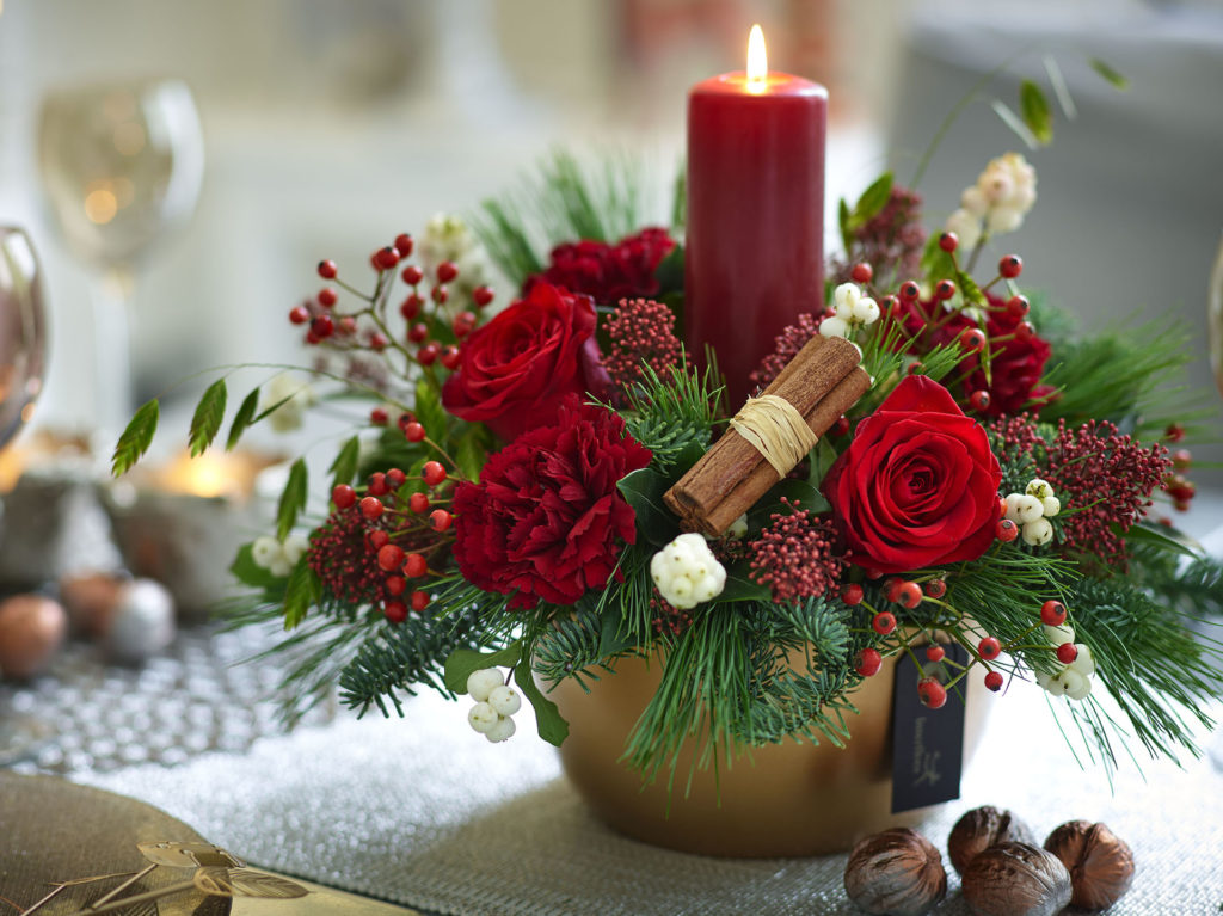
Range to point column 785, row 689, in cm? Return JSON.

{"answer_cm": 67.0}

What's the z-distance of the red carnation seen at column 549, row 509 from the camera, in cm? Return JSON.

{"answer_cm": 67.2}

Point column 1151, row 85: more than 100 cm from the lens or not? Return JSON.

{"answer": true}

camera to the red pillar candle distance pls
In cm, please. Return JSON.

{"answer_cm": 75.5}

Between the walnut shell seen at column 896, row 873 and the cinnamon stick bundle seen at column 742, row 459, what's the distance, in cm? Return JSON.

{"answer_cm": 16.3}

How far is it from the red carnation seen at column 549, row 509 over to the black gift tag seen at column 926, row 736, in cm? Return JSON.

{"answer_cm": 18.1}

